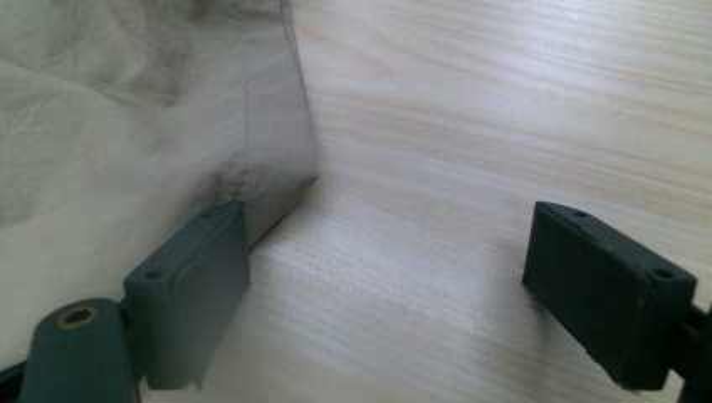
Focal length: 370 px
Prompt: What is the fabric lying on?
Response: a light wood-grain surface

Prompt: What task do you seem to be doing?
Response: I seem to be handling a piece of fabric, perhaps to grasp or fold it.

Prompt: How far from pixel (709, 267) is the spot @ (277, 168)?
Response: 13.3 centimetres

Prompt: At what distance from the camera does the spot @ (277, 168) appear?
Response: 10.5 centimetres

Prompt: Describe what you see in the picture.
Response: Two dark gripper fingers are open above a light wood-grain surface, with a greyish-beige piece of fabric on the left.

